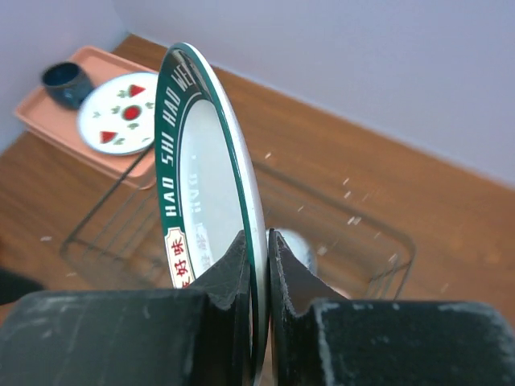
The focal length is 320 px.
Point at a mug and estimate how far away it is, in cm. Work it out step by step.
Location: (67, 84)
Edge pixels: (50, 67), (83, 100)
Apparent span = √((83 − 50)² + (100 − 67)²) = 47 px
True span ≈ 9.0 cm
Distance = focal length × true span / apparent span = 320 × 9.0 / 47 = 61.3 cm
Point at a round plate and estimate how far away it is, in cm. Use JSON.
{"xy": [115, 117], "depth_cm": 62.3}
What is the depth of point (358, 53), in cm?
51.4
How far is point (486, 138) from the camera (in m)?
0.513
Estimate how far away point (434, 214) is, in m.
0.535
